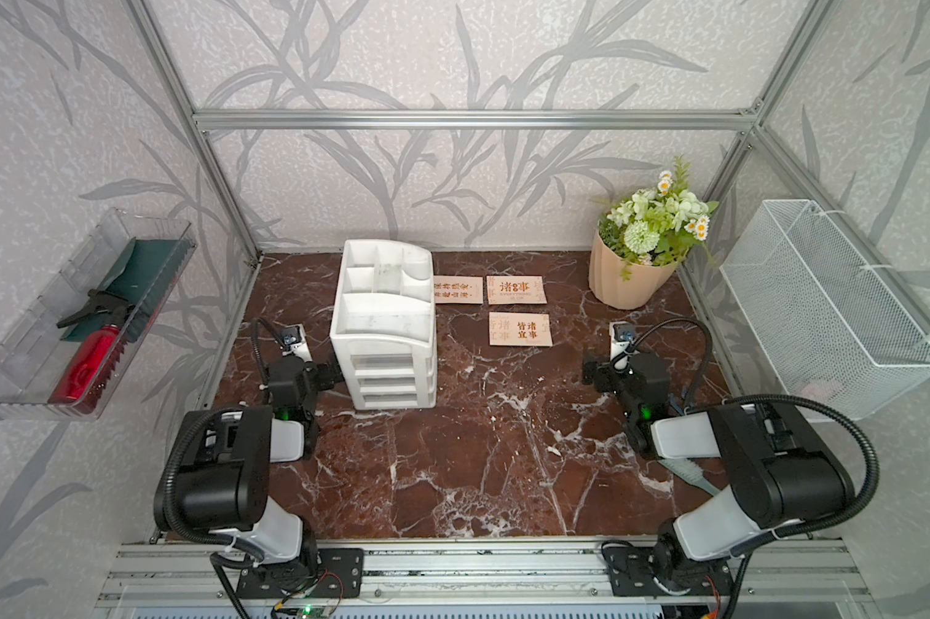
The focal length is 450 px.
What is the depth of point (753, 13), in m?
0.828
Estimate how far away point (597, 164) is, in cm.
107.1
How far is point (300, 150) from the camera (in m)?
1.038
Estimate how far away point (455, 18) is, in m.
0.836
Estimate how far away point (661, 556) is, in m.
0.675
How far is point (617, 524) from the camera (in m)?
0.808
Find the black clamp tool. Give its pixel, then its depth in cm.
(119, 308), 66.7 cm
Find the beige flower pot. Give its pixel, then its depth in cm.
(608, 286), 103.9 cm
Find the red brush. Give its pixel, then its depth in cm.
(89, 374), 59.1 cm
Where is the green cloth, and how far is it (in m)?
(141, 276), 0.752 m
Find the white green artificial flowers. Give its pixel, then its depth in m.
(658, 225), 0.842 m
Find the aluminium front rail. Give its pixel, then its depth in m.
(544, 573), 0.763 m
